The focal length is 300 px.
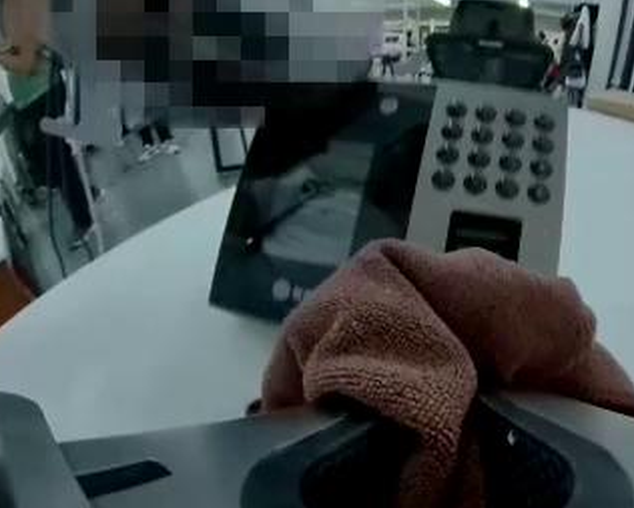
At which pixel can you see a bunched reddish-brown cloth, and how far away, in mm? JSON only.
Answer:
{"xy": [442, 346], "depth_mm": 87}

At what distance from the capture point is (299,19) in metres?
0.114

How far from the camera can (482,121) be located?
0.355 feet

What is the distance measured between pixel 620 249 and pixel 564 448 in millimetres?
209

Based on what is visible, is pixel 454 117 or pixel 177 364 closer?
pixel 454 117

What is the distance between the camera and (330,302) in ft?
0.339

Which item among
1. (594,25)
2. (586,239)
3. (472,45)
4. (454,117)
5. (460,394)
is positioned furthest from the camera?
(594,25)

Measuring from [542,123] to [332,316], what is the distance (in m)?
0.115

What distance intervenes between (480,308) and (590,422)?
0.049 meters

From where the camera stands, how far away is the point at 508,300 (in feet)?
0.283

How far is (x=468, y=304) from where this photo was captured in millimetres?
91

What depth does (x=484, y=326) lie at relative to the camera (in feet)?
0.291

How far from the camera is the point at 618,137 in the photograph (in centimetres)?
36.6

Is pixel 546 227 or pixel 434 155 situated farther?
pixel 434 155

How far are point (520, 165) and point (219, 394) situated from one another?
169 mm

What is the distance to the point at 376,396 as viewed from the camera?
0.083m

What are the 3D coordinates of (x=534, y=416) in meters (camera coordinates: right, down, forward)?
(0.055, 0.047, 0.063)

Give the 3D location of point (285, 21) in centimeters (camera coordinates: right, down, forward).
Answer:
(-2.0, -9.6, 11.4)
